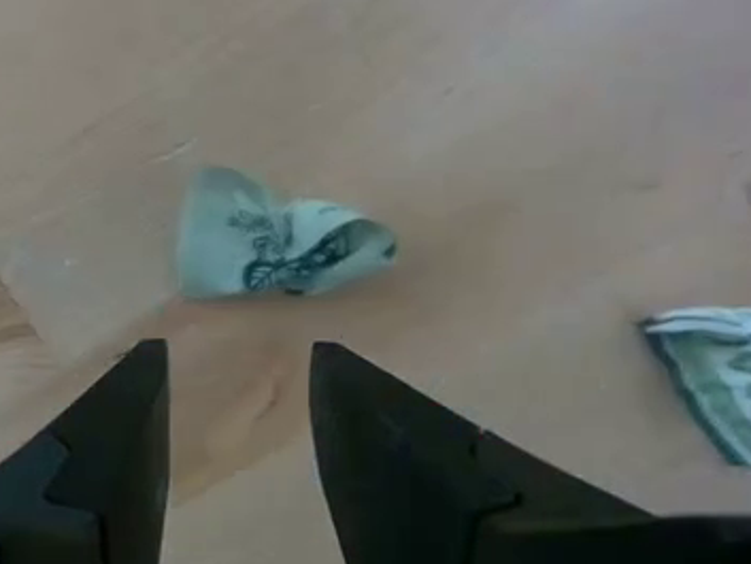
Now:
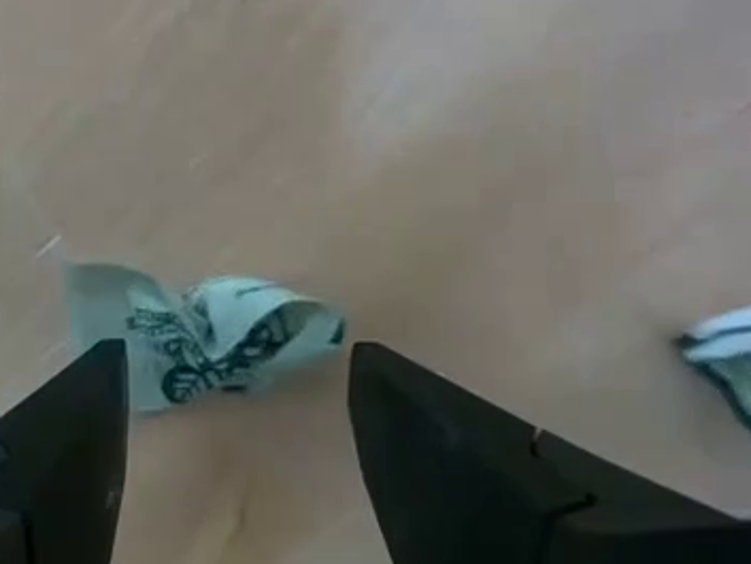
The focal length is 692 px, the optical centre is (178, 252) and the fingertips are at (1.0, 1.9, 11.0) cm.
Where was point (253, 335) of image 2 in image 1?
[323, 244]
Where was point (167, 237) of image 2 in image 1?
[276, 156]
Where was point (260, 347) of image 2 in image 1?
[326, 256]
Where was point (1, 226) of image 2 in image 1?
[150, 126]
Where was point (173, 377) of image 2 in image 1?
[253, 268]
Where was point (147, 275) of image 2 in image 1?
[255, 182]
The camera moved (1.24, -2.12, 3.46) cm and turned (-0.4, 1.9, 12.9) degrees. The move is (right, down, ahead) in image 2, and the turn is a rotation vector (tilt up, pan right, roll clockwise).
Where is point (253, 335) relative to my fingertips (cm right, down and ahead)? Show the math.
In image 1: (323, 244)
Lens distortion: small
Without the rotation = (323, 244) rotated by (0.4, -1.9, -12.9) degrees = (293, 210)
Shift in y = 210 − 335 = -125 px
Pixels from centre = 210 − 252 = -42 px
Depth = (focal length × move down − pixels from centre × move ahead) / shift = (692 × (-2.12) − (-42) × 3.46) / (-125) = (-1467.04 − (-145.32)) / (-125) = -1321.72 / (-125) = 10.6 cm
Right of the camera = (x − centre x) × depth / focal length = (253 − 178) × 10.6 / 692 = 1.1 cm
Down from the camera = (y − centre y) × depth / focal length = (335 − 252) × 10.6 / 692 = 1.3 cm
Offset = (right, down, depth) − fingertips = (1.1, 1.3, 10.6) − (1.0, 1.9, 11.0) = (0.1, -0.6, -0.4) cm
Between the fingers? yes
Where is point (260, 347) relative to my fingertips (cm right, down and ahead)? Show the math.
In image 1: (326, 256)
Lens distortion: small
Without the rotation = (326, 256) rotated by (0.4, -1.9, -12.9) degrees = (299, 221)
Shift in y = 221 − 347 = -126 px
Pixels from centre = 221 − 252 = -31 px
Depth = (focal length × move down − pixels from centre × move ahead) / shift = (692 × (-2.12) − (-31) × 3.46) / (-126) = (-1467.04 − (-107.26)) / (-126) = -1359.78 / (-126) = 10.8 cm
Right of the camera = (x − centre x) × depth / focal length = (260 − 178) × 10.8 / 692 = 1.3 cm
Down from the camera = (y − centre y) × depth / focal length = (347 − 252) × 10.8 / 692 = 1.5 cm
Offset = (right, down, depth) − fingertips = (1.3, 1.5, 10.8) − (1.0, 1.9, 11.0) = (0.3, -0.4, -0.2) cm
Between the fingers? yes
